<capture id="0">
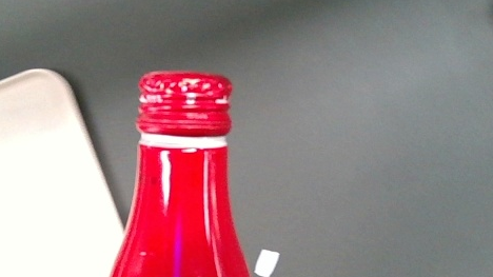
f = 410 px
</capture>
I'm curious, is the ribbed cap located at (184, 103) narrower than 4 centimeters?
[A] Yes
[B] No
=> [A]
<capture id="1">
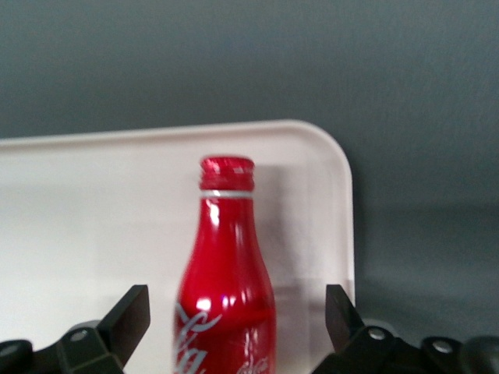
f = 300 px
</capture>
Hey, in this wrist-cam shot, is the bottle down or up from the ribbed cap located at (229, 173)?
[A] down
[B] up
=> [A]
